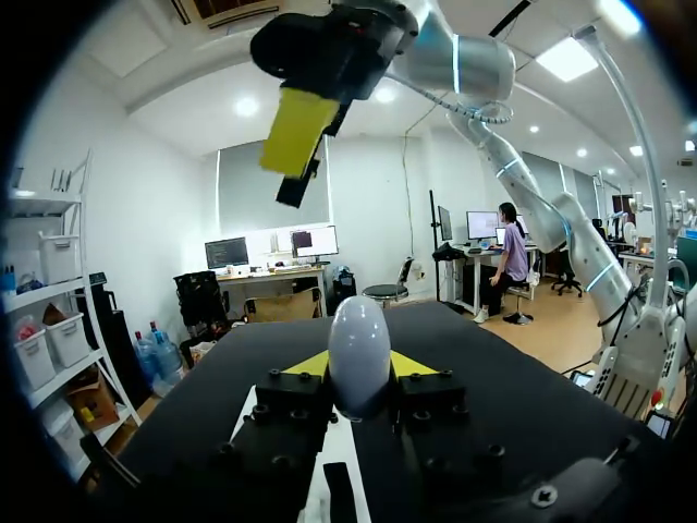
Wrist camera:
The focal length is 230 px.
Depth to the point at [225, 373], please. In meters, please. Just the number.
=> 0.37
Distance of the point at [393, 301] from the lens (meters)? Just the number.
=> 1.65
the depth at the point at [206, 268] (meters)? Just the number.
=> 2.69
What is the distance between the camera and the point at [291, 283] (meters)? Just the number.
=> 2.60
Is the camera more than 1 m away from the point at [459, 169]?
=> yes
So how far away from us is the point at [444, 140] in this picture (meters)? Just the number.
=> 2.76
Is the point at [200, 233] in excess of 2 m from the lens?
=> yes
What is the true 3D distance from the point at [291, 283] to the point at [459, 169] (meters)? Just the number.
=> 2.72
